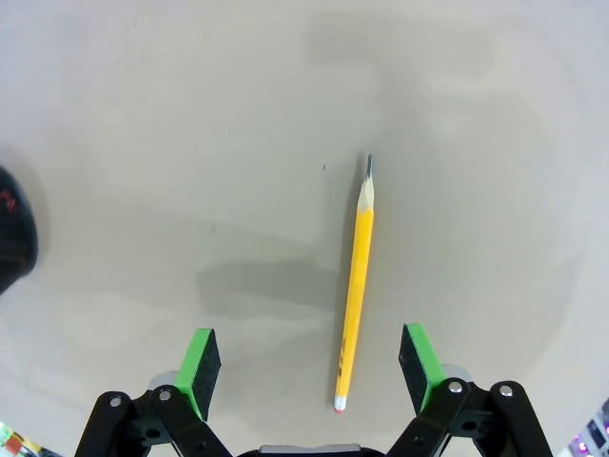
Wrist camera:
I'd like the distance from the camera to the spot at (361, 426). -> 22.0 cm
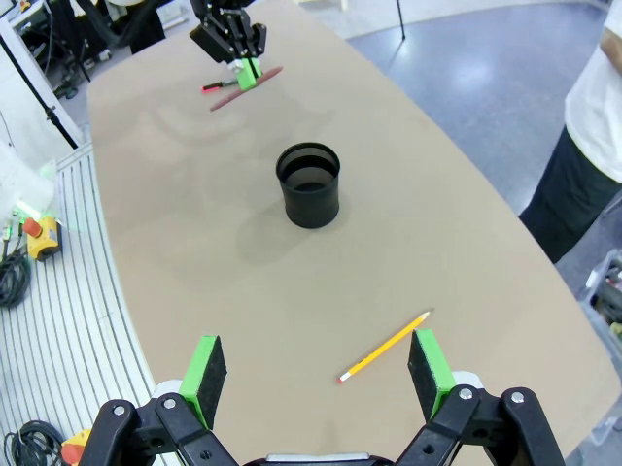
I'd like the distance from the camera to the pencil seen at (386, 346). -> 43.4 cm
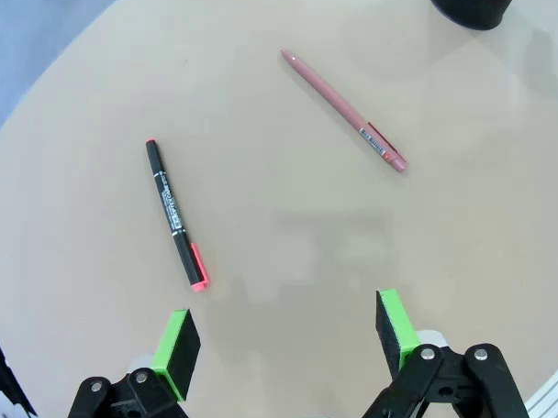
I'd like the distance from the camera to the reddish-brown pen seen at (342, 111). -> 25.5 cm
